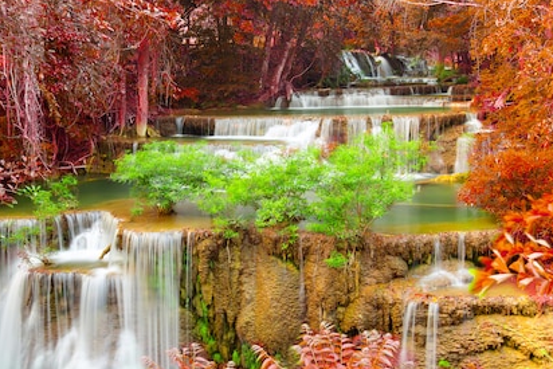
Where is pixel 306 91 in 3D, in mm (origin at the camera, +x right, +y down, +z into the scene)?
(1050, -3252, 21942)

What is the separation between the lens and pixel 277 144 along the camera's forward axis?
527 inches

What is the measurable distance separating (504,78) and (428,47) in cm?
1409

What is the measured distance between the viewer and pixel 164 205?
960cm

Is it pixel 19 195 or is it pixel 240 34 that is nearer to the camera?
pixel 19 195

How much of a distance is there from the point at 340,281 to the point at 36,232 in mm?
4701

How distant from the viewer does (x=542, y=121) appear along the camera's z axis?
8.64m

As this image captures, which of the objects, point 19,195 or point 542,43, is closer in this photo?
point 542,43

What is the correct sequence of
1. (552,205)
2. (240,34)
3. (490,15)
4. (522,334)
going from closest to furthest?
(552,205) → (522,334) → (490,15) → (240,34)

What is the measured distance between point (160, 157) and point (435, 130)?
681 cm

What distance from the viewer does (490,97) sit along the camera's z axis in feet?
40.5

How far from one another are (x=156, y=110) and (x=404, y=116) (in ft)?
26.3

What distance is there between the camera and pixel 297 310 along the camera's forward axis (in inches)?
326

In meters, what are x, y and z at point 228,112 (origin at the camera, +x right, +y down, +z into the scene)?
(-1.52, -2.30, 19.70)

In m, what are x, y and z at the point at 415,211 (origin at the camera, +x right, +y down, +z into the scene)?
(2.27, 0.44, 10.32)

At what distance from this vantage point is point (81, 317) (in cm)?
833

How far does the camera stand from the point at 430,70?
30223 mm

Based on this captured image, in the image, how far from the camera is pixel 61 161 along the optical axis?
15.2 metres

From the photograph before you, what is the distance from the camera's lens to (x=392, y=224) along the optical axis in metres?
9.45

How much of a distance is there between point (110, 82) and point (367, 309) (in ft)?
22.0

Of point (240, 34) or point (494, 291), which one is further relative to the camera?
point (240, 34)

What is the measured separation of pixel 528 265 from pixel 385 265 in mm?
5690

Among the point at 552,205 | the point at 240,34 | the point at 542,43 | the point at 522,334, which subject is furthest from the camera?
the point at 240,34
